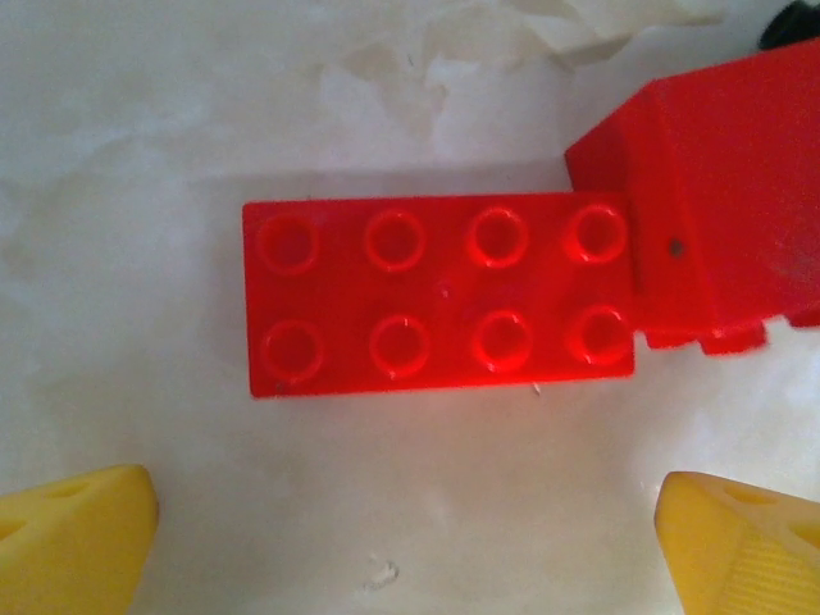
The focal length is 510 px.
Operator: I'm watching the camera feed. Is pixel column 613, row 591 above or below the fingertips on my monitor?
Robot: below
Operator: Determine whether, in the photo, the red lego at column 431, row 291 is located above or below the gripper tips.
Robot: above
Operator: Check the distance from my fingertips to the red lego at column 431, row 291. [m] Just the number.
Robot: 0.041
